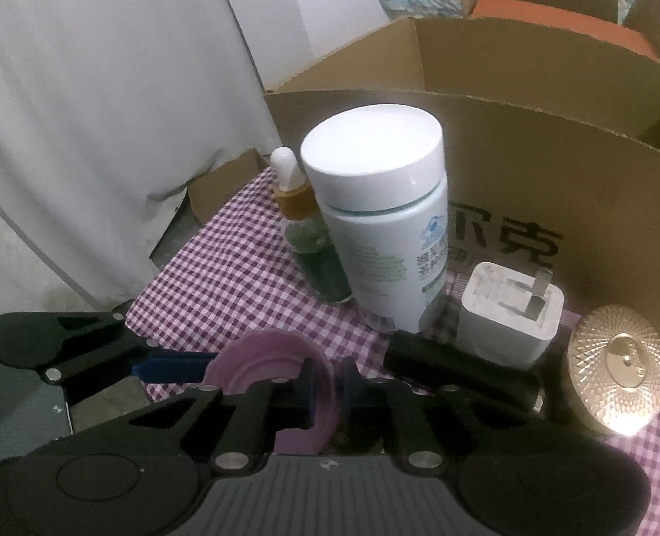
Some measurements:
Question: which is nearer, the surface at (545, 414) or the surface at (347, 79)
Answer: the surface at (545, 414)

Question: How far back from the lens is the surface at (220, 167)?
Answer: ~113.7 centimeters

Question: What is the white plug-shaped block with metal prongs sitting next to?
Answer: A black cylinder

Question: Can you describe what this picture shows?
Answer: A black gripper reaches over a purple and white checked cloth holding a white lidded tub, a dropper bottle, a pink round object, a black cylinder, a white plug-like block and a shiny patterned round item, with cardboard boxes behind.

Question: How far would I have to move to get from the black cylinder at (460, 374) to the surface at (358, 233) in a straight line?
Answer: ~7.9 centimeters

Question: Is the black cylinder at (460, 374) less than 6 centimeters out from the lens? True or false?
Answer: false

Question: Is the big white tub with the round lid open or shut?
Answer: Shut

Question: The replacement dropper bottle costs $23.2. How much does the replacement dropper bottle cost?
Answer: $23.2

